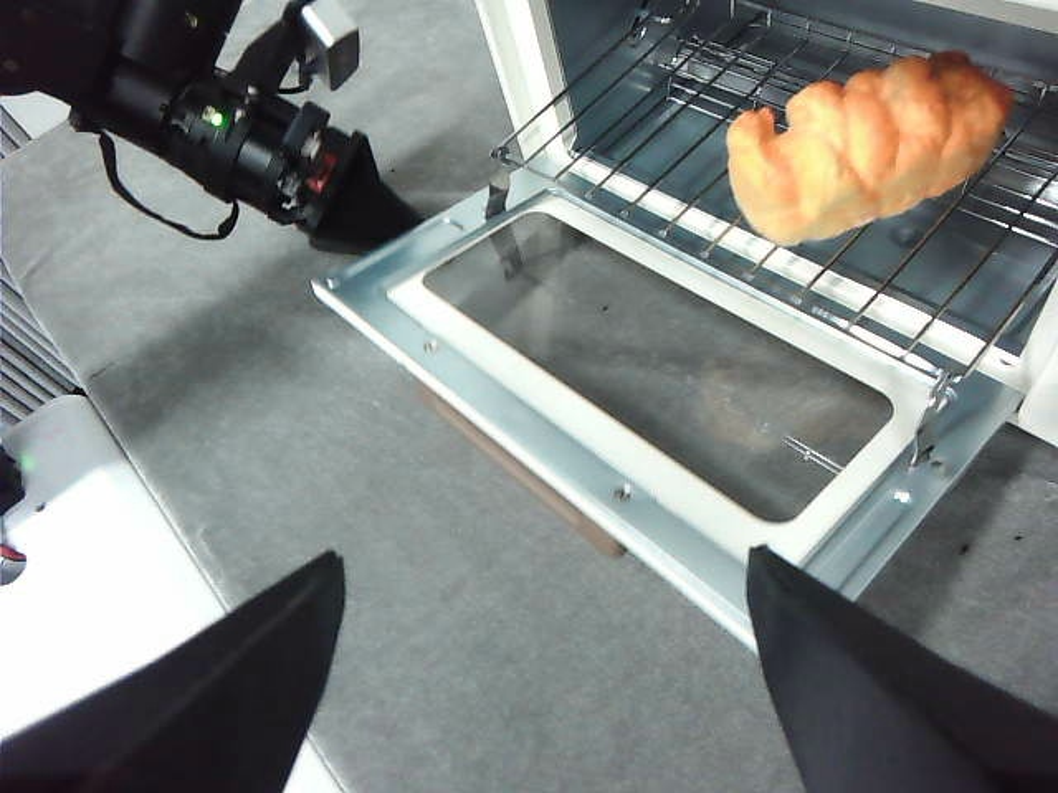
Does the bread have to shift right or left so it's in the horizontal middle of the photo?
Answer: left
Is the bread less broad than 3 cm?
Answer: Nope.
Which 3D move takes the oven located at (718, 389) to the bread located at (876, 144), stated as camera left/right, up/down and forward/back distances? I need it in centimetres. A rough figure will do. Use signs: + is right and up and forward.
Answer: +4, +9, -10
